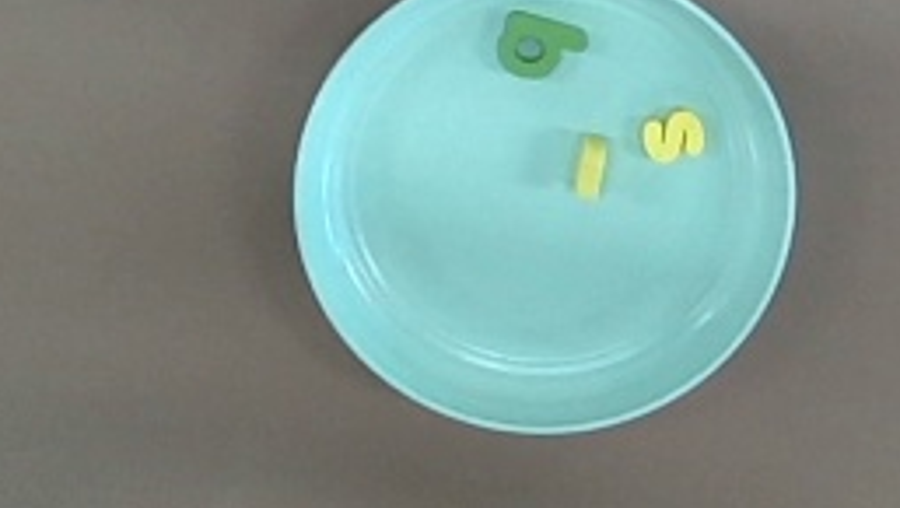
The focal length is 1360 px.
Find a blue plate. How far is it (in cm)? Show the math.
Position in the image: (548, 155)
Edge pixels: (295, 196), (793, 196)
Size in pixels = 793 - 295 = 498 px
Physical size ≈ 19.8 cm
Depth = focal length · physical size / size in pixels = 1360 · 19.8 / 498 = 54.1 cm
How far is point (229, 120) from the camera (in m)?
0.550
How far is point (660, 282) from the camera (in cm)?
56.8
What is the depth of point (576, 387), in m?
0.575
